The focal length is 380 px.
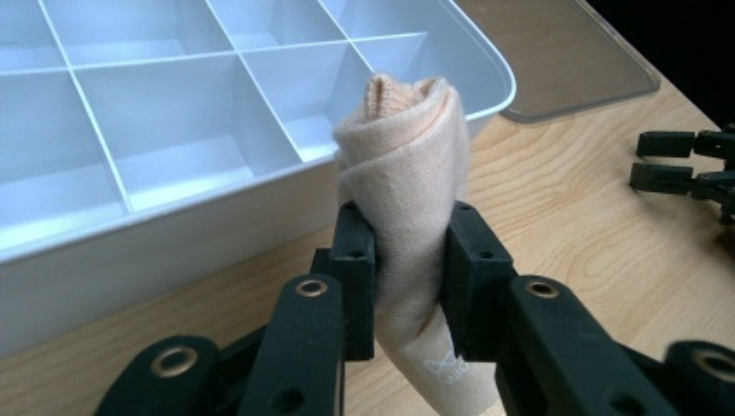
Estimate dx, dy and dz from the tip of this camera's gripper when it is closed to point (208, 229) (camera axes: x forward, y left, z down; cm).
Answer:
(0.8, 6.1, -0.1)

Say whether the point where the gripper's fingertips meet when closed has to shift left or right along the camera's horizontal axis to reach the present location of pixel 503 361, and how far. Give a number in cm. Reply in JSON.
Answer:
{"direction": "right", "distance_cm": 1.7}

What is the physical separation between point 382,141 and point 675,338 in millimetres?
282

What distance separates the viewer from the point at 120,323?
147mm

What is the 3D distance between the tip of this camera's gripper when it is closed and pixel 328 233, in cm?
9.2

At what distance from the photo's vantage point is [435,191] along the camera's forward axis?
0.281 ft

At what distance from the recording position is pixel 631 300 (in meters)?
0.25

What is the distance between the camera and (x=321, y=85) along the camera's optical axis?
0.21 m

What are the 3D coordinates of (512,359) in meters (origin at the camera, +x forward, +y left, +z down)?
(0.071, -0.027, 0.028)

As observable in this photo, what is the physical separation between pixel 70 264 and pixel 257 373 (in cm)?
7.6

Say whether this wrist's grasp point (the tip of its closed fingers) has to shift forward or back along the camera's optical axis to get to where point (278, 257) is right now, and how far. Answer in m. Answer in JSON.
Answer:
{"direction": "forward", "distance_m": 0.070}

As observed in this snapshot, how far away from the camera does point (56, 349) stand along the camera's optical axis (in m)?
0.14

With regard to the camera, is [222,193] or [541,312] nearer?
[541,312]

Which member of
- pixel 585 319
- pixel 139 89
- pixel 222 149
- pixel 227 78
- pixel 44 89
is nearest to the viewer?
pixel 585 319

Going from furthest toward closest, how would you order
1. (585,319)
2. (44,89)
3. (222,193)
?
(44,89), (222,193), (585,319)

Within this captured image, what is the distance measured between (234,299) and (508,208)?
0.18m

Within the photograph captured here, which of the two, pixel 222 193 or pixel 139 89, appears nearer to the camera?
pixel 222 193

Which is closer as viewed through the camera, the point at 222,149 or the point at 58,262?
the point at 58,262

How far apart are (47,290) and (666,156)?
1.438 ft

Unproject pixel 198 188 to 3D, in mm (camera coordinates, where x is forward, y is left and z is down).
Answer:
(184, 83, -10)

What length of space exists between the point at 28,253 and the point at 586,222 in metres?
0.31

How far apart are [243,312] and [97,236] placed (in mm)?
86

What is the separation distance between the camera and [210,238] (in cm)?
12.8

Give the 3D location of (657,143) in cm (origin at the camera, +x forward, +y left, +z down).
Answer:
(33.6, -26.1, -5.9)

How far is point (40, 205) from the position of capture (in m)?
0.16

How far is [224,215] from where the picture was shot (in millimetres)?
118

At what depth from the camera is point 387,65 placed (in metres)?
0.23
